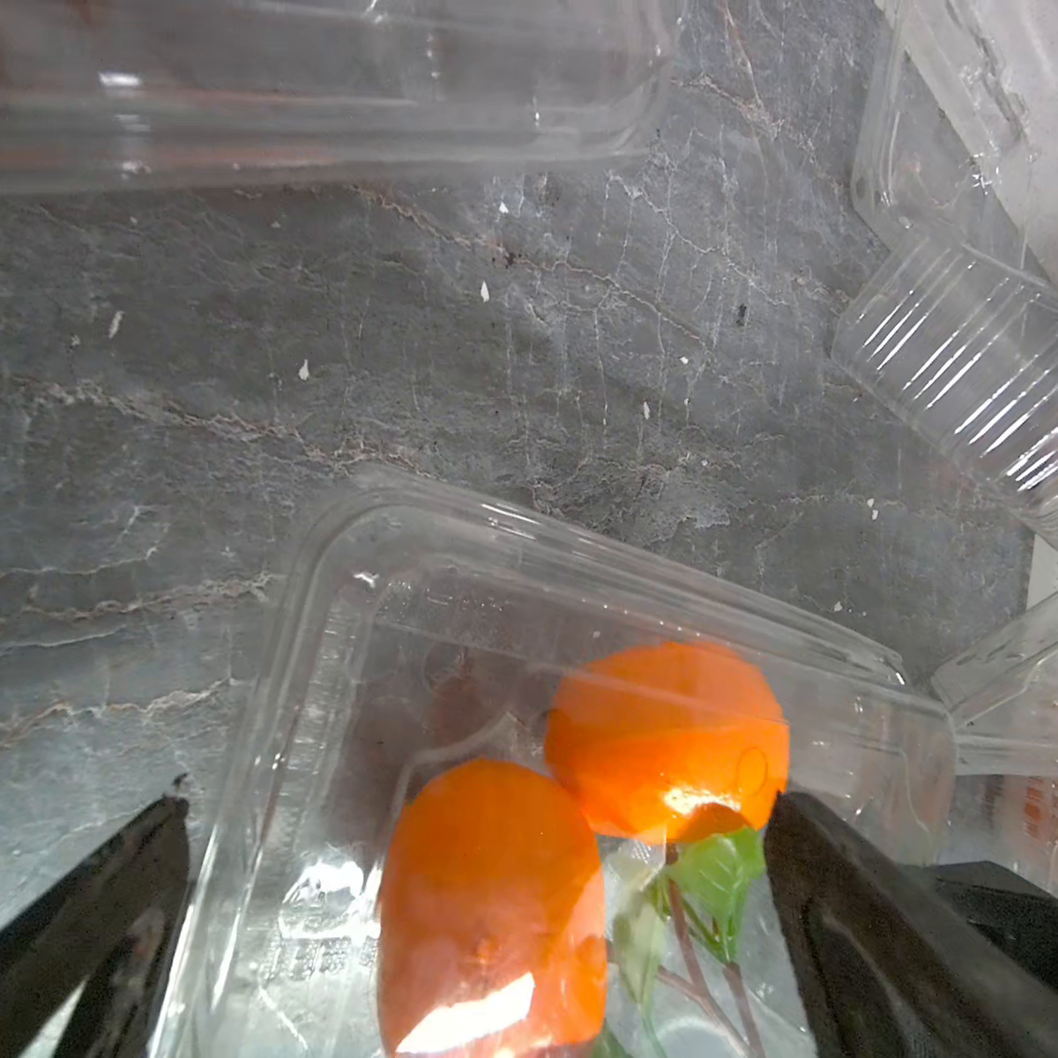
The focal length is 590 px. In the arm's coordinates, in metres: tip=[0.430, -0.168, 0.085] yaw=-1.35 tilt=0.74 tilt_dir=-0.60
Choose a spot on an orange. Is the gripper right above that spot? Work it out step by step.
Orange: at (489, 972)
Going straight down, the gripper lands at: (338, 719)
Gap right in the picture ≈ 0.015 m
Gap up in the picture ≈ -0.037 m
Picture right, in the arm's axes = (cos(yaw), sin(yaw)) = (cos(-1.35), sin(-1.35)) = (0.219, -0.976)
Picture up, in the arm's axes = (-sin(yaw), cos(yaw)) = (0.976, 0.219)
Move = gap right · picture right + gap up · picture up = 0.015 · (0.219, -0.976) + (-0.037) · (0.976, 0.219) = (-0.033, -0.023) m
Target = tip + move = (0.430, -0.168) + (-0.033, -0.023) = (0.397, -0.191) m
Length of the move = √((-0.033)² + (-0.023)²) = 0.040 m
Lined up (within 0.02 m)? 0.040 ≥ 0.02, so no
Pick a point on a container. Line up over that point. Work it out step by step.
Container: at (460, 607)
Going straight down, the gripper lands at: (338, 719)
Gap right in the picture ≈ 0.036 m
Gap up in the picture ≈ 0.024 m
Picture right, in the arm's axes = (cos(yaw), sin(yaw)) = (cos(-1.35), sin(-1.35)) = (0.219, -0.976)
Picture up, in the arm's axes = (-sin(yaw), cos(yaw)) = (0.976, 0.219)
Move = gap right · picture right + gap up · picture up = 0.036 · (0.219, -0.976) + 0.024 · (0.976, 0.219) = (0.031, -0.030) m
Target = tip + move = (0.430, -0.168) + (0.031, -0.030) = (0.461, -0.198) m
Length of the move = √(0.031² + (-0.030)²) = 0.043 m
Lined up before the move (within 0.02 m)? 0.043 ≥ 0.02, so no
